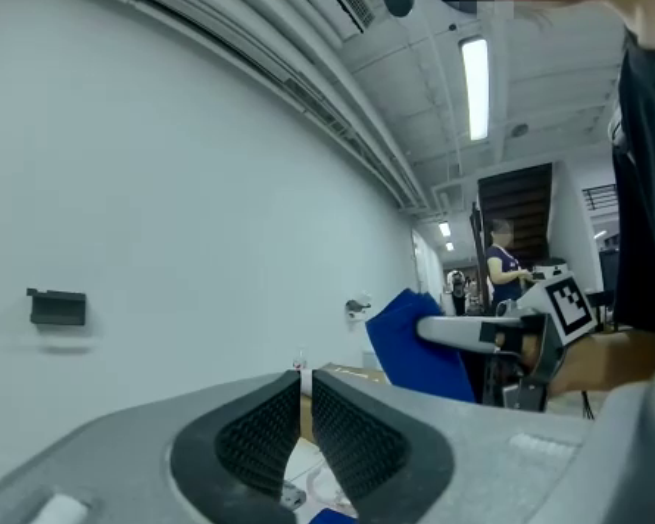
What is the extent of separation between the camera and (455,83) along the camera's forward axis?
1.624 meters

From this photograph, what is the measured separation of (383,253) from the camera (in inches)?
107.78

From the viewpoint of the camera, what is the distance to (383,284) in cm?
256.0

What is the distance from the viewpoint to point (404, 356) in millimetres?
217

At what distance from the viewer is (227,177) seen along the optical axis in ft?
3.351

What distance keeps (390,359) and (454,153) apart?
11.438 feet

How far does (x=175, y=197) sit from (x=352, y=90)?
1430 millimetres

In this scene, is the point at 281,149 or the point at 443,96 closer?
the point at 281,149

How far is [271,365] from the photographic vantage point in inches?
41.74

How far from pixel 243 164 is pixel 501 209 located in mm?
4166

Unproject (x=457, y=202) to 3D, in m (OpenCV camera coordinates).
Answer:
(2.439, -1.112, 3.822)

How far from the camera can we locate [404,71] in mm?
1555

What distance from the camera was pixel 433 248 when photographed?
17.048 ft

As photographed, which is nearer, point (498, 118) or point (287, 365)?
point (287, 365)

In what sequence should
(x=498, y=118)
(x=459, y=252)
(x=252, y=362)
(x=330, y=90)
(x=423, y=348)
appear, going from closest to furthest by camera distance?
(x=423, y=348) → (x=252, y=362) → (x=330, y=90) → (x=498, y=118) → (x=459, y=252)

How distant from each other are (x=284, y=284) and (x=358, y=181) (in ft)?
5.686

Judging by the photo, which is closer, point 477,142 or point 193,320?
point 193,320

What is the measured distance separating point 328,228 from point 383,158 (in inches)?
46.25

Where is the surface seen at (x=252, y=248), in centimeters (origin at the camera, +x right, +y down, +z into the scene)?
(-38.2, -7.2, 109.3)

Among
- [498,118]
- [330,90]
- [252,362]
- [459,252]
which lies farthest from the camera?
[459,252]

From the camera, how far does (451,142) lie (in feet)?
8.246

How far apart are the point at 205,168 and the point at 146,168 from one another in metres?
0.281

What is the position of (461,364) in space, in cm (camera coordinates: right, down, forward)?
(14.1, 10.7, 20.4)
